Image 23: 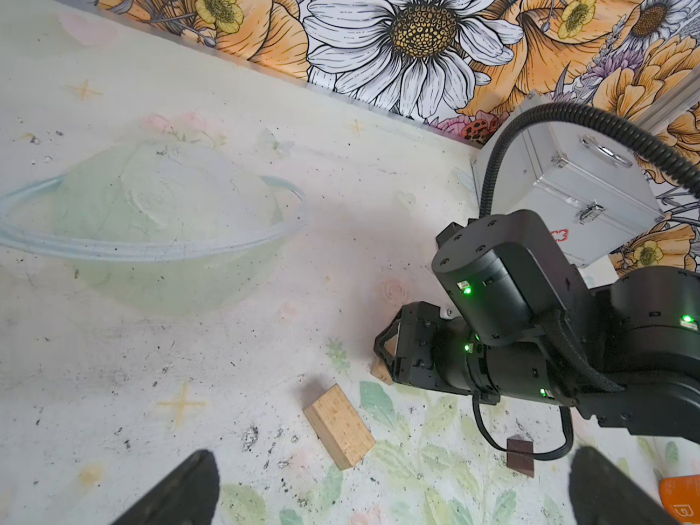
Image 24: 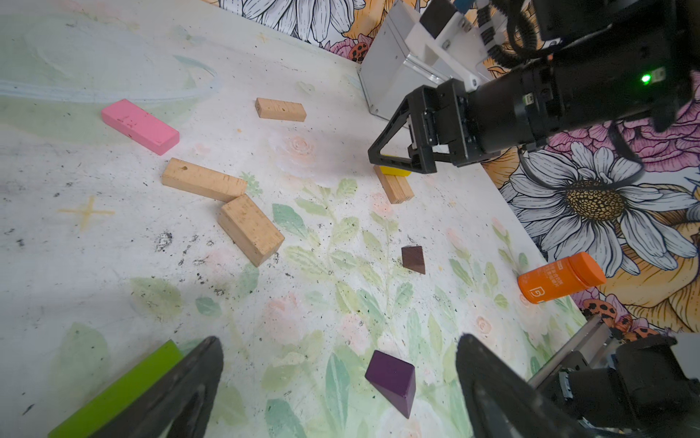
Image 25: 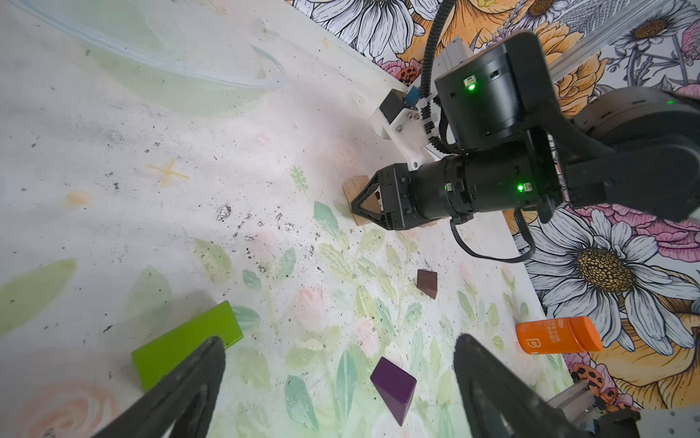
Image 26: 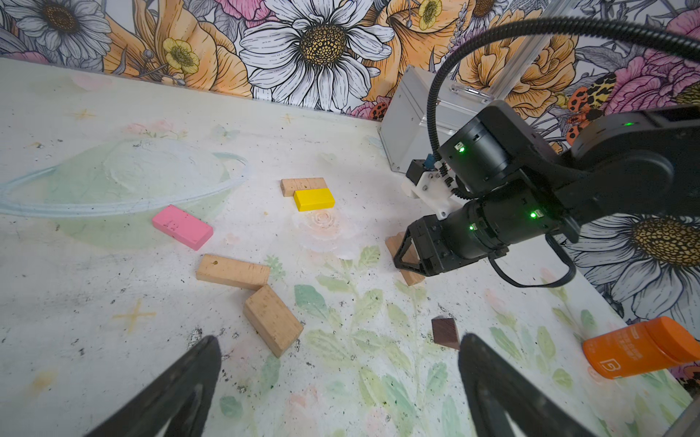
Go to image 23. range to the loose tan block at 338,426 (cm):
31.1
